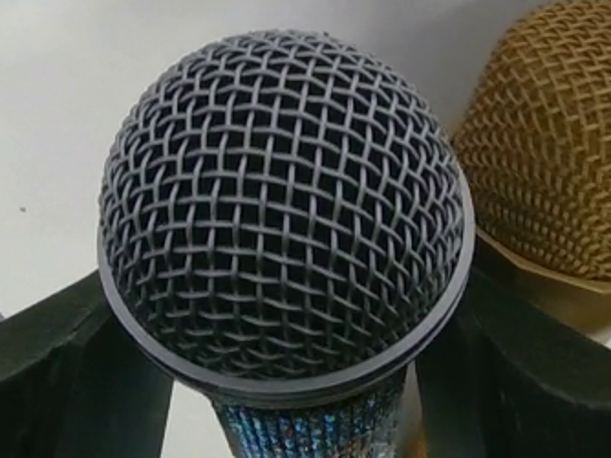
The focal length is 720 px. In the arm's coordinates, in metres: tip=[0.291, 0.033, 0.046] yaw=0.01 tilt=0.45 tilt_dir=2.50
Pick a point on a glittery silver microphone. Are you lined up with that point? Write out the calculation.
Glittery silver microphone: pixel (289, 220)
Where the gripper would land: (356, 145)
Error right in the image ≈ 0.018 m, ignoring height (the point only appears left of the landing spot because of the viewpoint)
Error up in the image ≈ 0.044 m, ignoring height (the point only appears below the landing spot because of the viewpoint)
Image right, in the arm's axes = (cos(yaw), sin(yaw)) = (cos(0.01), sin(0.01)) = (1.000, 0.010)
Image up, in the arm's axes = (-sin(yaw), cos(yaw)) = (-0.010, 1.000)
Move = error right * image right + error up * image up = 0.018 * (1.000, 0.010) + 0.044 * (-0.010, 1.000) = (0.018, 0.044) m
New position = tip + move = (0.291, 0.033) + (0.018, 0.044) = (0.309, 0.077) m
Length of the move = sqrt(0.018^2 + 0.044^2) = 0.048 m
Lined up (within 0.02 m)? 0.048 >= 0.02, so no
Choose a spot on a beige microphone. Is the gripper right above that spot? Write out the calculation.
Beige microphone: pixel (599, 134)
Where the gripper would land: (356, 145)
Error right in the image ≈ 0.052 m
Error up in the image ≈ 0.040 m
Image right, in the arm's axes = (cos(yaw), sin(yaw)) = (cos(0.01), sin(0.01)) = (1.000, 0.010)
Image up, in the arm's axes = (-sin(yaw), cos(yaw)) = (-0.010, 1.000)
Move = error right * image right + error up * image up = 0.052 * (1.000, 0.010) + 0.040 * (-0.010, 1.000) = (0.052, 0.041) m
New position = tip + move = (0.291, 0.033) + (0.052, 0.041) = (0.343, 0.074) m
Length of the move = sqrt(0.052^2 + 0.041^2) = 0.066 m
Lined up (within 0.02 m)? 0.066 >= 0.02, so no
